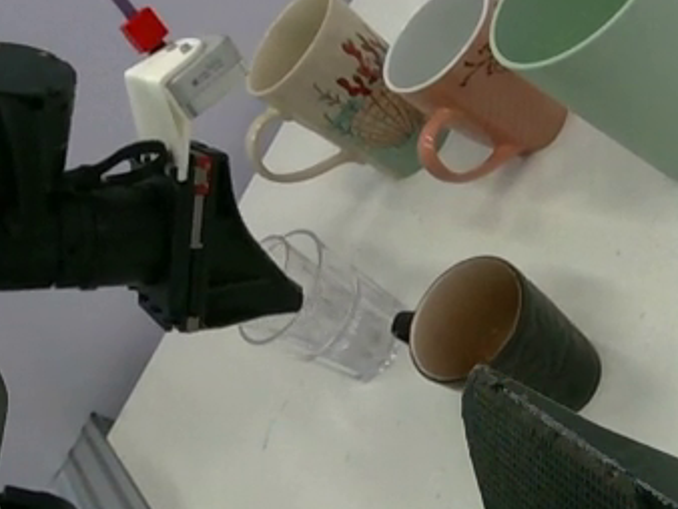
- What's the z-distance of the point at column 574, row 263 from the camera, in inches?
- It's roughly 18.4 in from the lens.
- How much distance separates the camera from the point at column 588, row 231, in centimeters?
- I'd say 47.0 cm.
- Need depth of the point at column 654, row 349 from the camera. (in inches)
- 15.9 in from the camera.
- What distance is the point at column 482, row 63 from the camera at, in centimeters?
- Around 46.8 cm.
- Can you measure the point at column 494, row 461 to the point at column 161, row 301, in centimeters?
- Around 30.1 cm, point to point.
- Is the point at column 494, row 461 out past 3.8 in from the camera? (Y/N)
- Y
